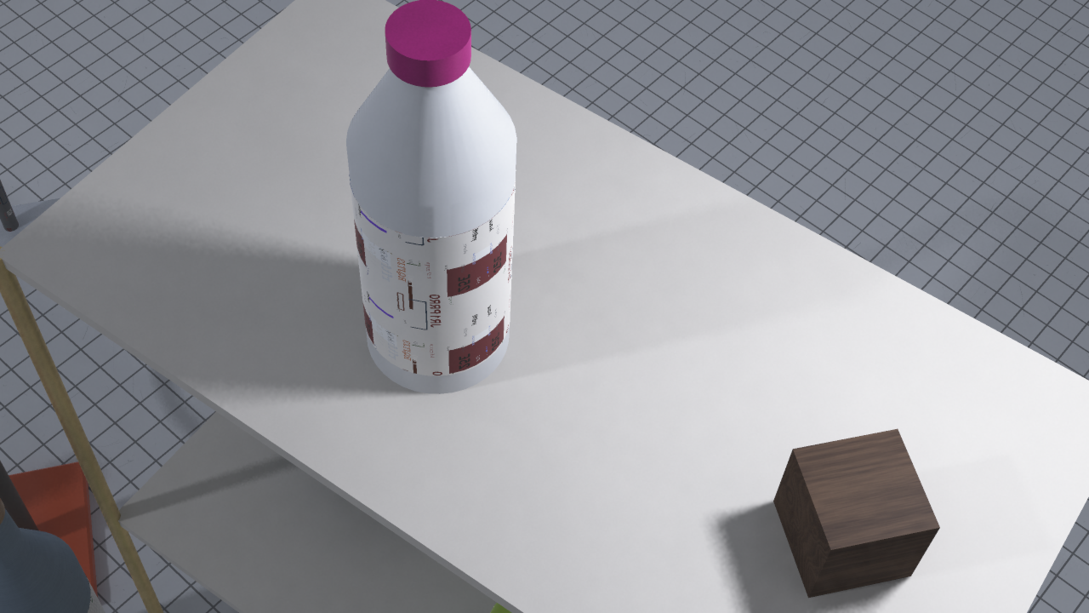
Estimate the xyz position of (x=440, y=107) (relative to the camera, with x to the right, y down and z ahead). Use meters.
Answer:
(-0.037, -0.071, 0.511)

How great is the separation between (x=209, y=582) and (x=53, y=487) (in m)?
0.38

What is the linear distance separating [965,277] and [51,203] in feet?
2.86

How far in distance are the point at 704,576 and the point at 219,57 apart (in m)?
1.06

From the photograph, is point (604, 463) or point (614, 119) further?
point (614, 119)

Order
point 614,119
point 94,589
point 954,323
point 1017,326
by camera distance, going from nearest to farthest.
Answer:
1. point 954,323
2. point 94,589
3. point 1017,326
4. point 614,119

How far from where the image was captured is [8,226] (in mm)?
1334

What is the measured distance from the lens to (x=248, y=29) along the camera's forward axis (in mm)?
1525

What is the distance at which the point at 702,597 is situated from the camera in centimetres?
58.6

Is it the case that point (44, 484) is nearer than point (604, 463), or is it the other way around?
point (604, 463)

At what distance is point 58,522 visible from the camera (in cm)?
117.4

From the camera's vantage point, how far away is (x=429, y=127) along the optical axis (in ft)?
1.69

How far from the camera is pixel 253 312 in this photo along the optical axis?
65.7 centimetres

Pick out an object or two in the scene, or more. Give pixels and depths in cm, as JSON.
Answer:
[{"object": "cube", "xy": [854, 512], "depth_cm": 56.1}]

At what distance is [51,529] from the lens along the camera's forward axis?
1169 mm

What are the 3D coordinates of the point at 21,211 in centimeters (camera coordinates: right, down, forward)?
(-49.3, -8.9, 135.4)

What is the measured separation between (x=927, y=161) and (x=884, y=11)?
0.22 meters

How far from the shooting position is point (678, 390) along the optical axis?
0.64m
